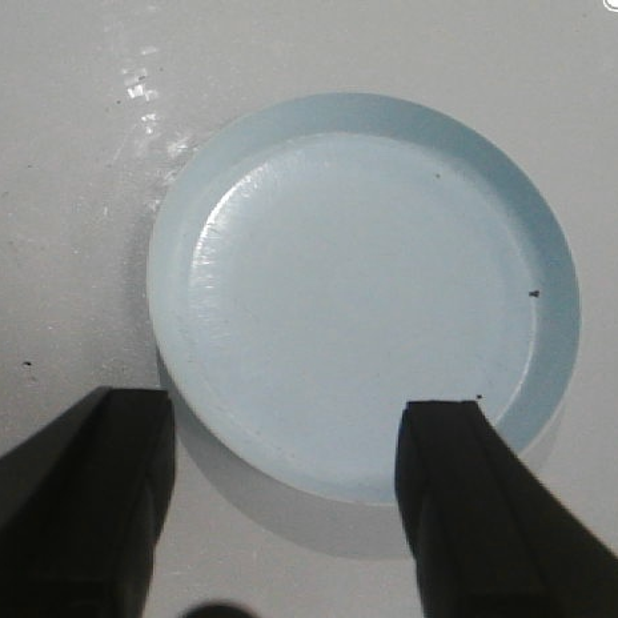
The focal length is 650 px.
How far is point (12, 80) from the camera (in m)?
0.317
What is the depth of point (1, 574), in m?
0.070
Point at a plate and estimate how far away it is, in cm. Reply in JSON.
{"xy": [357, 260], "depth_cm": 30.1}
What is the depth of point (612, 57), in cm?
36.4
